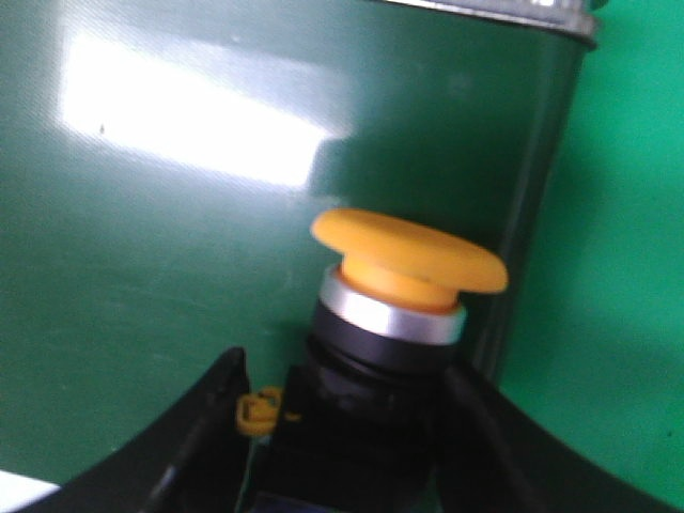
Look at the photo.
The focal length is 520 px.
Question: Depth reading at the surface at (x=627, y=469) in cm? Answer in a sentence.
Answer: From the lens, the surface at (x=627, y=469) is about 21.7 cm away.

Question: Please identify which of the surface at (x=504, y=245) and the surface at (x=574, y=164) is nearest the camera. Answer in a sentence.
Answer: The nearer to the camera, of the surface at (x=504, y=245) and the surface at (x=574, y=164), is the surface at (x=504, y=245).

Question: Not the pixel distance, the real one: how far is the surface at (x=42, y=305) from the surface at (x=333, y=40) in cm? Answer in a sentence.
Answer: The segment joining the surface at (x=42, y=305) and the surface at (x=333, y=40) has a length of 11.1 cm.

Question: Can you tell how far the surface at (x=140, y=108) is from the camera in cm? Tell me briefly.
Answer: The surface at (x=140, y=108) sits 14.4 cm from the camera.

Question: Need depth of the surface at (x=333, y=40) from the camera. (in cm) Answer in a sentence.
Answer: From the viewpoint of this photo, the surface at (x=333, y=40) is 13.8 cm away.

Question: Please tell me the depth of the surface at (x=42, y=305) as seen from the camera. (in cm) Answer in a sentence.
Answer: From the viewpoint of this photo, the surface at (x=42, y=305) is 15.3 cm away.

